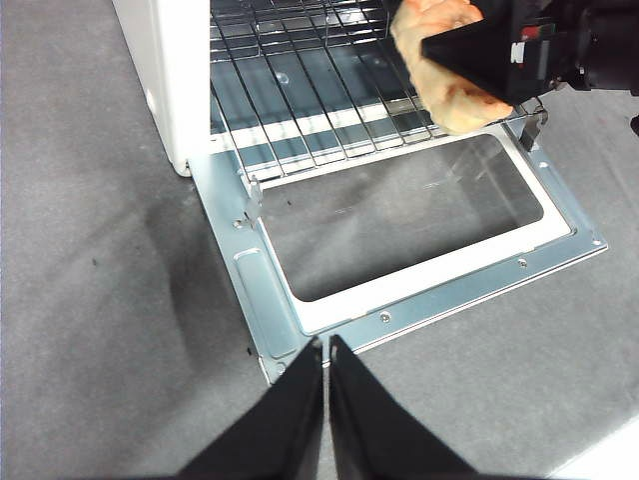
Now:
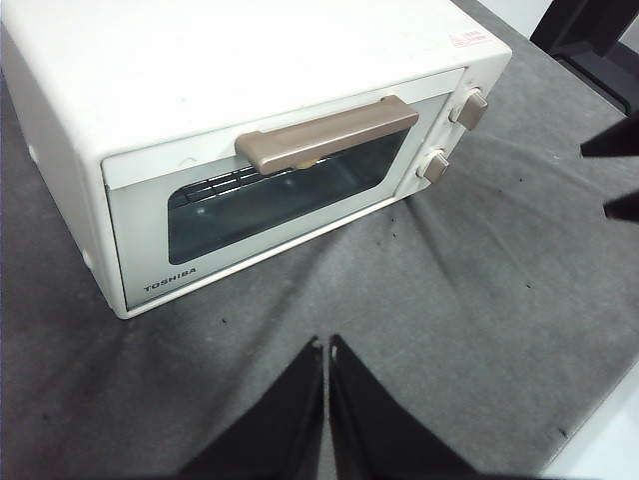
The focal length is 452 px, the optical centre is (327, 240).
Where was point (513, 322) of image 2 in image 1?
[615, 266]
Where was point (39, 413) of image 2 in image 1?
[89, 257]
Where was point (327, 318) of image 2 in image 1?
[400, 222]
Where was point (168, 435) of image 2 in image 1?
[217, 305]
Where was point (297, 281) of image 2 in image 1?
[373, 176]
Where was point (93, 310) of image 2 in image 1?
[154, 165]
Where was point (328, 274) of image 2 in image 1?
[410, 175]
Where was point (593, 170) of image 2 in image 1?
out of view
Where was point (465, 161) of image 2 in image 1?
hidden
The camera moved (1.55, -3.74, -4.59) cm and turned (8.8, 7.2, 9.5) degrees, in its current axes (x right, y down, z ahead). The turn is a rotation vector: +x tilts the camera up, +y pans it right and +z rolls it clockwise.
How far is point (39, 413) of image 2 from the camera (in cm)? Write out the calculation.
Match in image 1: (89, 257)
Lens distortion: small
Corrected for the turn = (89, 257) rotated by (-8.8, -7.2, -9.5) degrees = (17, 380)
Disparity in y = 380 − 413 = -33 px
Pixels from centre = 380 − 240 = 140 px
Depth = (focal length × move down − pixels from centre × move ahead) ÷ disparity = (452 × (-3.74) − 140 × (-4.59)) ÷ (-33) = (-1690.48 − (-642.6)) ÷ (-33) = -1047.88 ÷ (-33) = 31.8 cm
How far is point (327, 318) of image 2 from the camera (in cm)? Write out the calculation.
Match in image 1: (400, 222)
Lens distortion: small
Corrected for the turn = (400, 222) rotated by (-8.8, -7.2, -9.5) degrees = (345, 284)
Disparity in y = 284 − 318 = -34 px
Pixels from centre = 284 − 240 = 44 px
Depth = (focal length × move down − pixels from centre × move ahead) ÷ disparity = (452 × (-3.74) − 44 × (-4.59)) ÷ (-34) = (-1690.48 − (-201.96)) ÷ (-34) = -1488.52 ÷ (-34) = 43.8 cm
